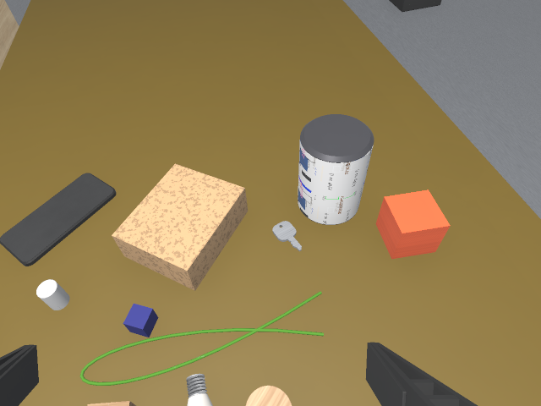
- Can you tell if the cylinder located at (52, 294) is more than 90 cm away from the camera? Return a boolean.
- False
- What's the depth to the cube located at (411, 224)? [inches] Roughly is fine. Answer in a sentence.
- The cube located at (411, 224) has a depth from the camera of 15 in.
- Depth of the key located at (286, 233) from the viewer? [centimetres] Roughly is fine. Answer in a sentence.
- From the viewpoint of this photo, the key located at (286, 233) is 44 cm away.
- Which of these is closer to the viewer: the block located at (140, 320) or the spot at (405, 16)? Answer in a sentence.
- Depth-wise, of the block located at (140, 320) and the spot at (405, 16), the nearer is the block located at (140, 320).
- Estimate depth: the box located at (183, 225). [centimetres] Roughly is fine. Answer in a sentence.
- Along the camera's viewing axis, the box located at (183, 225) is 40 cm out.
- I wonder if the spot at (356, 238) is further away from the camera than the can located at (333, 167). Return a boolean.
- True
